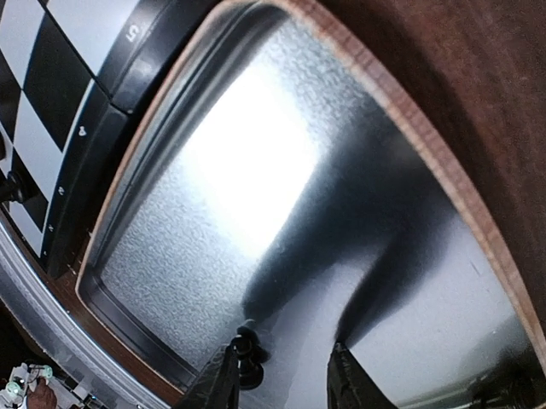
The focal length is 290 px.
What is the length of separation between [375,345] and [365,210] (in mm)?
54

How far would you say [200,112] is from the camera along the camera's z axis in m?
0.069

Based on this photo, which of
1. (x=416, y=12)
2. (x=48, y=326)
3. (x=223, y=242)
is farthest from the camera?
(x=48, y=326)

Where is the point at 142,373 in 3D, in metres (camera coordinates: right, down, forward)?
(-0.114, 0.145, 0.198)

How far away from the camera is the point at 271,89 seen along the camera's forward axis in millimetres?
61

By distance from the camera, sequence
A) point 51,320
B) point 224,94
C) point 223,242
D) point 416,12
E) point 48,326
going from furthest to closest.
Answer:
point 48,326
point 51,320
point 223,242
point 224,94
point 416,12

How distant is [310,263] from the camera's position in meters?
0.080

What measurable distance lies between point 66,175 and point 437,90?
106 millimetres

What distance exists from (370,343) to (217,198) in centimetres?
7.0

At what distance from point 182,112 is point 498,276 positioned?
0.084m

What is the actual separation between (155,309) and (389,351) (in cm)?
10.5

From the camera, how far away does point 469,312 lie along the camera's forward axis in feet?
0.230

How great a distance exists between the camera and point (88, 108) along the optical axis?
6.1 centimetres

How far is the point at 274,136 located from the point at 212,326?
87mm

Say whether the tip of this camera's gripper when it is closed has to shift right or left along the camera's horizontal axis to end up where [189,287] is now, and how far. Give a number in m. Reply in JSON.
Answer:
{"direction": "left", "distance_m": 0.035}

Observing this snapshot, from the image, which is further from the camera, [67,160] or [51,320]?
[51,320]

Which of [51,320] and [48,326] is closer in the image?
[51,320]

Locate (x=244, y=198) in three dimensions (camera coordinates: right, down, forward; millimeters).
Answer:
(-9, -1, 77)

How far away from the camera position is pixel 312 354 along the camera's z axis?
0.101m

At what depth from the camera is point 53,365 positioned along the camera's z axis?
63.0cm

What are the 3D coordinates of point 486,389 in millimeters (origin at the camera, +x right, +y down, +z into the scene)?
(90, 81, 83)

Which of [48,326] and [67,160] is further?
[48,326]

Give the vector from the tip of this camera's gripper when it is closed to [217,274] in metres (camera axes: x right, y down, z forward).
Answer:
(-0.022, -0.030, 0.003)

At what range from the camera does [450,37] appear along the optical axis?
44 mm

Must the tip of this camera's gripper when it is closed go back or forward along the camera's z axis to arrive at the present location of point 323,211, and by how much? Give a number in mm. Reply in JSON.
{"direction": "back", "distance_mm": 21}

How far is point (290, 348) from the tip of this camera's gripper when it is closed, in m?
0.012

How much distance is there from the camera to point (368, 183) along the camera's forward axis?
0.064 m
